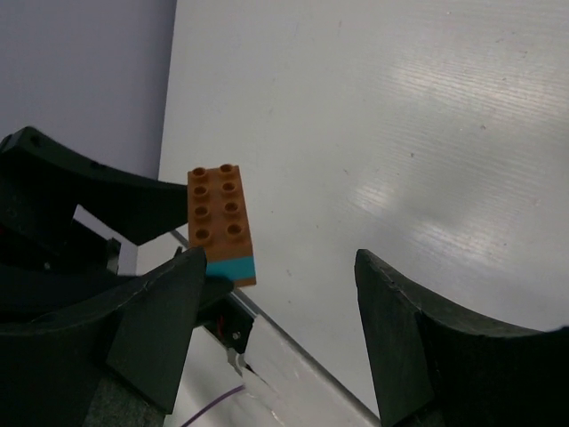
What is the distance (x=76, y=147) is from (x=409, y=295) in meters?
0.698

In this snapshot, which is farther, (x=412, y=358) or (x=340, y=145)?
(x=340, y=145)

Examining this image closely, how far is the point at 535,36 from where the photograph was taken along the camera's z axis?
0.248m

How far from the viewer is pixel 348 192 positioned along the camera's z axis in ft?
1.240

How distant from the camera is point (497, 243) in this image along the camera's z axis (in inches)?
11.00

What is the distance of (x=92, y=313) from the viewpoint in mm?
78

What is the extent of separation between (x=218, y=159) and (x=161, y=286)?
464 mm

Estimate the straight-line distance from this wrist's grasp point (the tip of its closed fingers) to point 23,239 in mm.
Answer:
136

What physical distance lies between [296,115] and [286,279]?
211 mm

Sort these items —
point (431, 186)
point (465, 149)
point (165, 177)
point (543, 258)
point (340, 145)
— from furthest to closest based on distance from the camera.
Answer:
point (165, 177) → point (340, 145) → point (431, 186) → point (465, 149) → point (543, 258)

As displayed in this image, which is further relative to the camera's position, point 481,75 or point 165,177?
point 165,177

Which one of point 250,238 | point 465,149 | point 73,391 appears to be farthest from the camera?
point 465,149

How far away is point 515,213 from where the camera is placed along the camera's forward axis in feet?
0.881

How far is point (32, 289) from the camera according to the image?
148mm

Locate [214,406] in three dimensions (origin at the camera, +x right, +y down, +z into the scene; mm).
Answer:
(-142, 360, 640)

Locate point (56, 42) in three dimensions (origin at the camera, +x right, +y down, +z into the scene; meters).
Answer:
(-0.373, -0.269, 0.548)

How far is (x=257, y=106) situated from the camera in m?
0.469

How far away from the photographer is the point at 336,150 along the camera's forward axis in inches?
15.12

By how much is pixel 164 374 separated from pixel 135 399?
0.018 meters

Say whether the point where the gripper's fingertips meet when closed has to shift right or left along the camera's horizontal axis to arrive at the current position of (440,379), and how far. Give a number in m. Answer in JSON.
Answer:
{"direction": "right", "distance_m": 0.032}

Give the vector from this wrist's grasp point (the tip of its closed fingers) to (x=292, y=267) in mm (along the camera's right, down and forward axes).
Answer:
(7, 53, 304)

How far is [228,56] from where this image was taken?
503 mm

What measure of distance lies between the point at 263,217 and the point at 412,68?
264mm

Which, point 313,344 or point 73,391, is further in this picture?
point 313,344

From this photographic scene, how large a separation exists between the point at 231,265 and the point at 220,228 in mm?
20

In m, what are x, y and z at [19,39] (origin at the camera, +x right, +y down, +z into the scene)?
(-0.408, -0.258, 0.518)

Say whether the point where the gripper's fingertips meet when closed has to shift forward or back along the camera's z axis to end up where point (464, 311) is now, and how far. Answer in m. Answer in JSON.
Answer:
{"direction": "back", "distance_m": 0.067}
